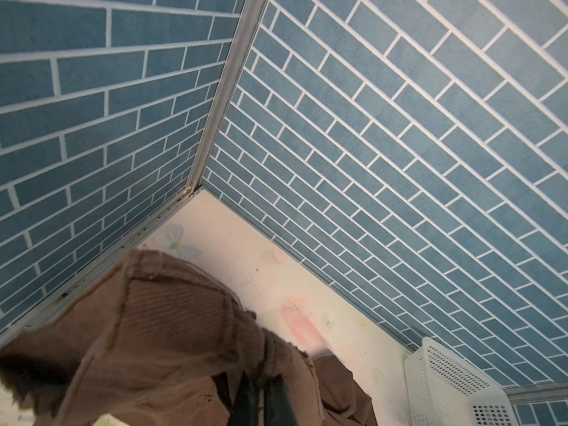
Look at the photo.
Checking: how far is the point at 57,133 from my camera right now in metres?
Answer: Approximately 0.259 m
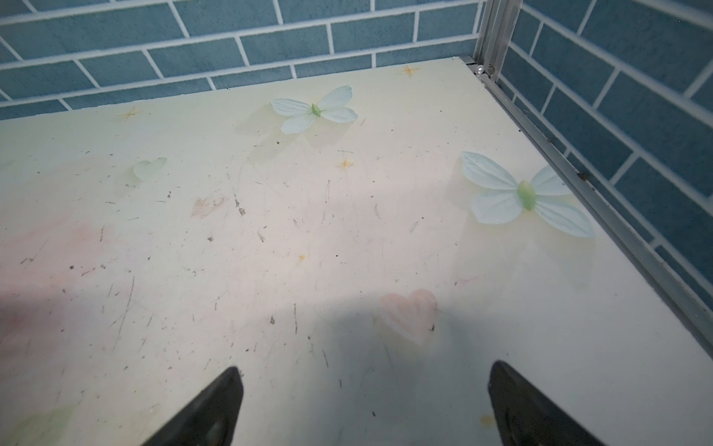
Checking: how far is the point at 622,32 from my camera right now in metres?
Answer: Approximately 0.221 m
